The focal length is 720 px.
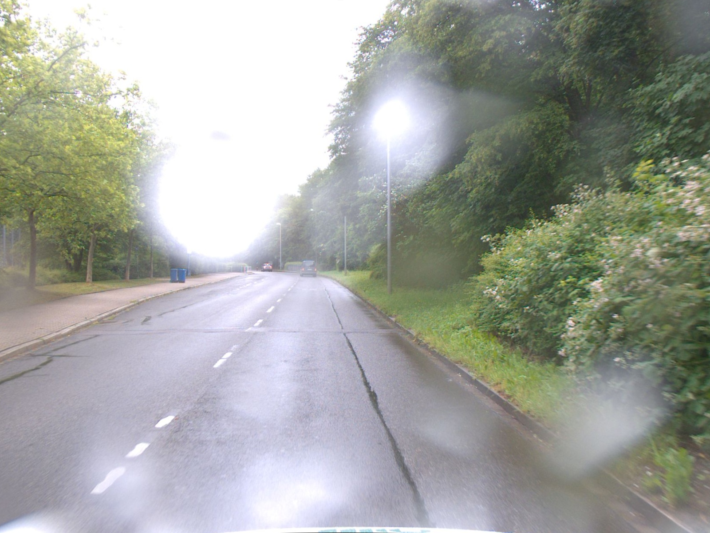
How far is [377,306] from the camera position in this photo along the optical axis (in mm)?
23877

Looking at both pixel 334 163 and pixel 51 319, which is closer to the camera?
pixel 51 319

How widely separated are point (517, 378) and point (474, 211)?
14.9 metres

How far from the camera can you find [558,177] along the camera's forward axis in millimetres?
18910

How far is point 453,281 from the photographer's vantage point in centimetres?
2681

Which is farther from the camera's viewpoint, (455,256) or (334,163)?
(334,163)

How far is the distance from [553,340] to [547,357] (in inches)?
27.4

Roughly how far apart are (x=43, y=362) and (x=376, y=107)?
13135mm

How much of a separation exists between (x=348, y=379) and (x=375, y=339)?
5.18m

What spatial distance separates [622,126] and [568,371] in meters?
10.2

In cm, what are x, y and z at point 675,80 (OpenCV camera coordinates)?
(605, -335, 1367)

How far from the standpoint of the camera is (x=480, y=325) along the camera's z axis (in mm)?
13845

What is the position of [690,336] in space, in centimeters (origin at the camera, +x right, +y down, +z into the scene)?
(242, 48, 524)

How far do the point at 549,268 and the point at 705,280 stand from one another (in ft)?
14.1

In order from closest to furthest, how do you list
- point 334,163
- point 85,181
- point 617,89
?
1. point 617,89
2. point 85,181
3. point 334,163

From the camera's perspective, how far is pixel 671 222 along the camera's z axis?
248 inches

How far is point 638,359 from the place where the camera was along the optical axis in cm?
614

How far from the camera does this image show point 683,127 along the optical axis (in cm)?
1318

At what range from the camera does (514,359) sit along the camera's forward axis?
30.3 ft

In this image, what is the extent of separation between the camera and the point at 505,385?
844 cm

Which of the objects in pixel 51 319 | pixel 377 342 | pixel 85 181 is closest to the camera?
pixel 377 342

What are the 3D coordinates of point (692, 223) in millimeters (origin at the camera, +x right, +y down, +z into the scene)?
(2506, -304, 5380)
